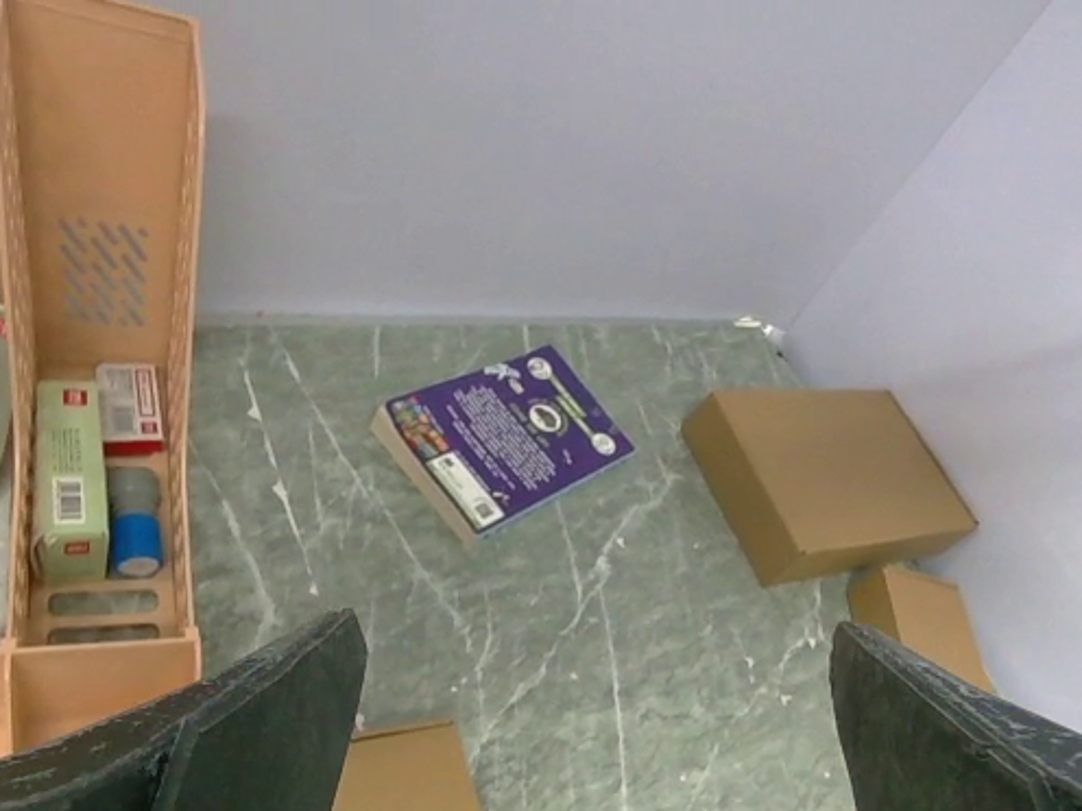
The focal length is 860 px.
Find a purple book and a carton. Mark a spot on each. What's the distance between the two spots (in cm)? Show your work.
Purple book: at (505, 437), depth ≈ 71.0 cm
Carton: at (68, 506), depth ≈ 48.1 cm
Offset in the image plane ≈ 23.1 cm
Depth offset = 71.0 - 48.1 = 22.9 cm
Straight-line distance = √(offset in the image plane² + depth offset²) = √(23.1² + 22.9²) = 32.5 cm
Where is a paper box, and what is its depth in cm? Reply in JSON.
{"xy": [917, 607], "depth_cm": 76.6}
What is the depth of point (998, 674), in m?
0.88
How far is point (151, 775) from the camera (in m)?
0.08
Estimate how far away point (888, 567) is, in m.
0.78
